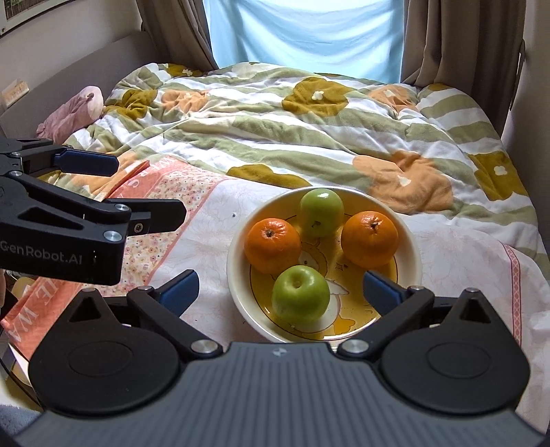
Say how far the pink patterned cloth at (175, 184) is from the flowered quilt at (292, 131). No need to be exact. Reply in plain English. approx 480 mm
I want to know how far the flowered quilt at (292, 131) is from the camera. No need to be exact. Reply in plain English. Maybe 771 mm.
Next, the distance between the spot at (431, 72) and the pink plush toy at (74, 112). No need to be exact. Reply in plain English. approx 1565 mm
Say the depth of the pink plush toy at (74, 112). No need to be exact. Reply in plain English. About 789 mm.
